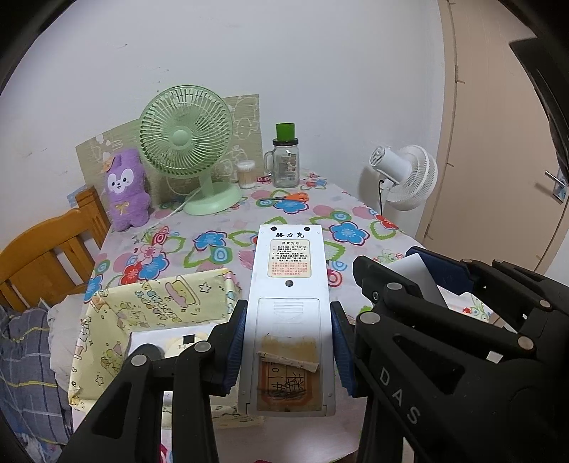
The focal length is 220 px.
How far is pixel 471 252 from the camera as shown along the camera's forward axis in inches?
37.45

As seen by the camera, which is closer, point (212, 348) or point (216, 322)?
point (212, 348)

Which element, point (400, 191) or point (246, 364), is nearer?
point (246, 364)

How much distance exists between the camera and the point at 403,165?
28.14 inches

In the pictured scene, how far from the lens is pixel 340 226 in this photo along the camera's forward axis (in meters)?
0.461

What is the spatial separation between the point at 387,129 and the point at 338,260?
0.793 meters

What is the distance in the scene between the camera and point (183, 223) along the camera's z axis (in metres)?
0.505

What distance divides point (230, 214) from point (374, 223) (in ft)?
1.118

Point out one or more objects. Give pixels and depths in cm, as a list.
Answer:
- green fan (187, 142): 37.3 cm

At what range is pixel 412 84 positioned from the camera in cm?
69.5

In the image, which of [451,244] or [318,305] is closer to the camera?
[318,305]

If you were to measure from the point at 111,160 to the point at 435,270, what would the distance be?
0.721 meters

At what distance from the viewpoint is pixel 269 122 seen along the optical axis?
2.033 ft

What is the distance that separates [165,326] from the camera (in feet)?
0.836

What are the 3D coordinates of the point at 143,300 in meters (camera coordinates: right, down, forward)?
(-0.176, 0.063, 0.223)

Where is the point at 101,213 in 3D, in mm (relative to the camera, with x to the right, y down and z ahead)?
(-575, -110, 492)

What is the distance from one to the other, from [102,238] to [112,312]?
1.581 ft

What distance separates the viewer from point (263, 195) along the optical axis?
59.2cm
